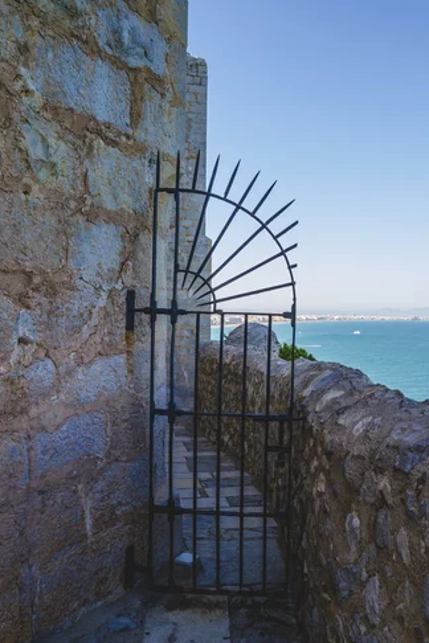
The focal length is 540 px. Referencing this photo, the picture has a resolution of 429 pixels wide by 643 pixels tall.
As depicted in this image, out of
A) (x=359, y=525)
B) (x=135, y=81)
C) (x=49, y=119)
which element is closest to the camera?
(x=359, y=525)

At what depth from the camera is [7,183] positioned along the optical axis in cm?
216

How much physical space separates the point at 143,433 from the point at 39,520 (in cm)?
72

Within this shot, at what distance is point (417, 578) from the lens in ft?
4.46

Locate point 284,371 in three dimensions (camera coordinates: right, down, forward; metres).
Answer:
(0.52, 0.38, 4.04)

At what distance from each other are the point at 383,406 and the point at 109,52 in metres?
2.04

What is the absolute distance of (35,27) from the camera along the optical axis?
2.24 m

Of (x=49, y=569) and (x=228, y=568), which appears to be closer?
(x=49, y=569)

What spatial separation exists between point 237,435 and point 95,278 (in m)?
3.71

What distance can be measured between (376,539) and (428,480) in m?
0.40

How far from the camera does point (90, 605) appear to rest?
2.62m

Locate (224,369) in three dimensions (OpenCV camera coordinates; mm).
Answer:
(123, 599, 6624)

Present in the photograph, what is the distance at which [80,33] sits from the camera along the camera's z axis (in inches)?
95.9

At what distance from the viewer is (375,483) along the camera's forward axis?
5.50ft

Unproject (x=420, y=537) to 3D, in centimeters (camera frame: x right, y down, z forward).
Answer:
(53, 56, 137)

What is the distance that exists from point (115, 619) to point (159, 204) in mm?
2124

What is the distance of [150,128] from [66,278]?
0.97m

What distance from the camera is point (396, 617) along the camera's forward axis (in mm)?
1451

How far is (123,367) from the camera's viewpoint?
2.74m

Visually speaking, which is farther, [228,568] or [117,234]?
[228,568]

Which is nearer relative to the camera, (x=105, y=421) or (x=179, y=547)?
(x=105, y=421)

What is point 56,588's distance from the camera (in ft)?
7.98

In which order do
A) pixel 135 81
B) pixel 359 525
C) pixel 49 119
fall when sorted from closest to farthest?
pixel 359 525, pixel 49 119, pixel 135 81
